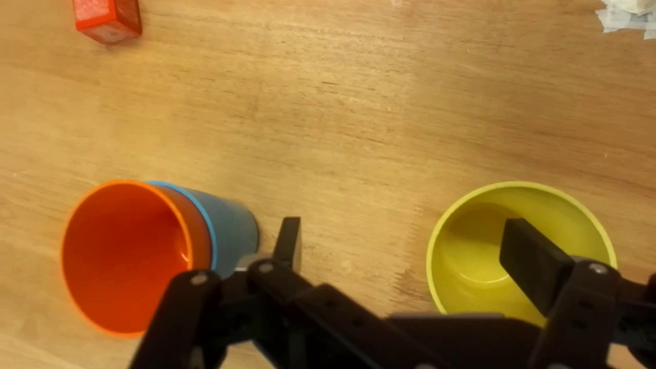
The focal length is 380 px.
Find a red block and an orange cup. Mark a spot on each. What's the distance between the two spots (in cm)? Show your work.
Red block: at (108, 19), depth ≈ 28.0 cm
Orange cup: at (137, 233), depth ≈ 23.7 cm
Offset in the image plane ≈ 16.0 cm
Depth offset = 28.0 - 23.7 = 4.3 cm
Total distance = sqrt(offset in the image plane^2 + depth offset^2) = sqrt(16.0^2 + 4.3^2) = 16.6 cm
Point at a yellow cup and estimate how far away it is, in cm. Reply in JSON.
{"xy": [472, 286], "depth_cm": 23.9}
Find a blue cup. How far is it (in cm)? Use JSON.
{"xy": [228, 218], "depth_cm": 22.9}
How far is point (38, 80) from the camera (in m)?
0.327
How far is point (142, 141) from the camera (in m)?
0.304
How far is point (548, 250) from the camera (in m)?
0.129
